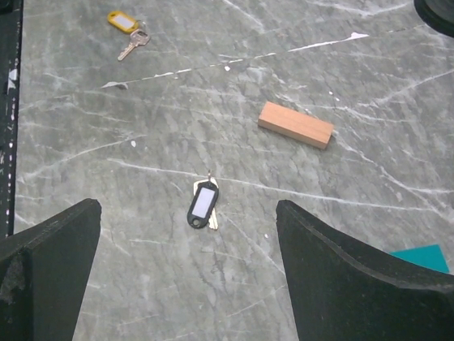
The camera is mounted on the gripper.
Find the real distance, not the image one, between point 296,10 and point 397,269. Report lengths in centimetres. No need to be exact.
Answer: About 44 centimetres
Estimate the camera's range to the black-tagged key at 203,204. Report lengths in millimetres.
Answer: About 351 millimetres
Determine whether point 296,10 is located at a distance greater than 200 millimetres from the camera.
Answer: Yes
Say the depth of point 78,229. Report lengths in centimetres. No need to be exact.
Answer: About 12 centimetres
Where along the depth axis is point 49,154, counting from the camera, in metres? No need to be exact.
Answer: About 0.38 metres
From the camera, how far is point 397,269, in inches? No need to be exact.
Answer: About 3 inches
